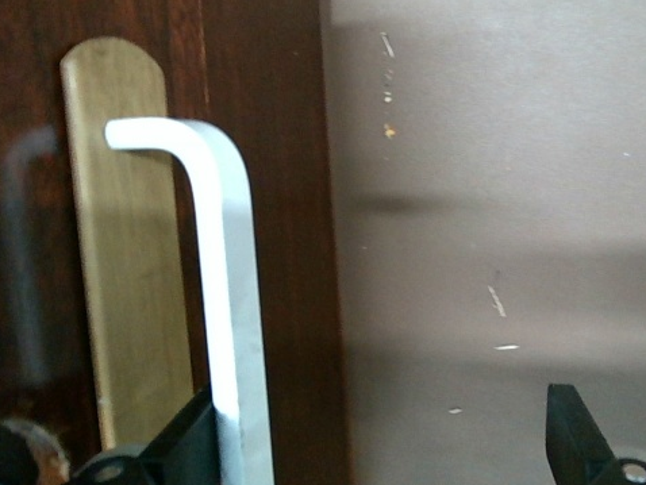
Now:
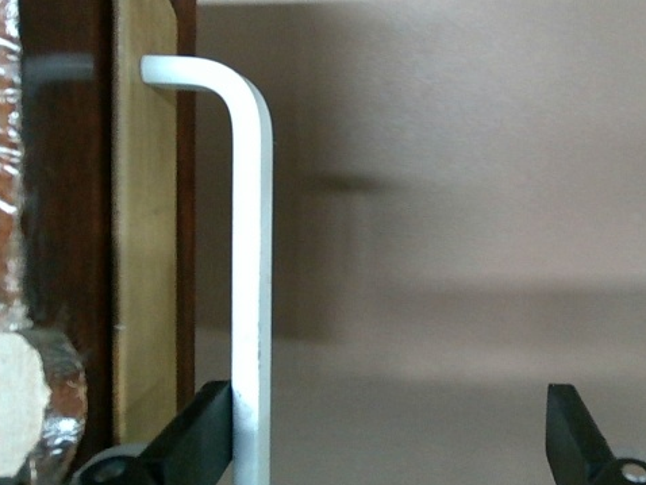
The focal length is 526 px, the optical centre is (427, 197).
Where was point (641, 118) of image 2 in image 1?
out of view
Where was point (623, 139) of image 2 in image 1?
out of view
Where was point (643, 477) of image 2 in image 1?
on the gripper
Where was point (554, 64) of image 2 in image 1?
out of view
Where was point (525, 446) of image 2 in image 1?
out of view
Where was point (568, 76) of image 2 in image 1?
out of view
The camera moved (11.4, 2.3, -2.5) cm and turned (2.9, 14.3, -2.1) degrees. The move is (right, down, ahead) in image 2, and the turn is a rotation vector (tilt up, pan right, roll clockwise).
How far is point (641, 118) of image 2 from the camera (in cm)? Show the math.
In image 1: out of view, so can't triangulate
Estimated depth ≈ 26.9 cm
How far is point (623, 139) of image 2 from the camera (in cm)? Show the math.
In image 1: out of view, so can't triangulate
Estimated depth ≈ 27.0 cm
